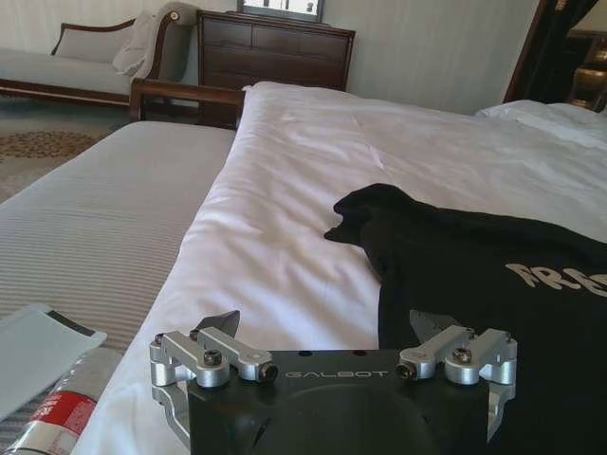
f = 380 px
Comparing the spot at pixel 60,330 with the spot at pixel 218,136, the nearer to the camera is the spot at pixel 60,330.
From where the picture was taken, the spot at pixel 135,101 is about 1.52 m away.
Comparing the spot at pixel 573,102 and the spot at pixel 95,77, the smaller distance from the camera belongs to the spot at pixel 573,102.
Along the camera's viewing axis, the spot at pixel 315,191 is 0.60 m out.
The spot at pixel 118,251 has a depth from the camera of 0.69 m.
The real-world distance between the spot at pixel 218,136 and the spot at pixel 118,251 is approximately 0.85 m.
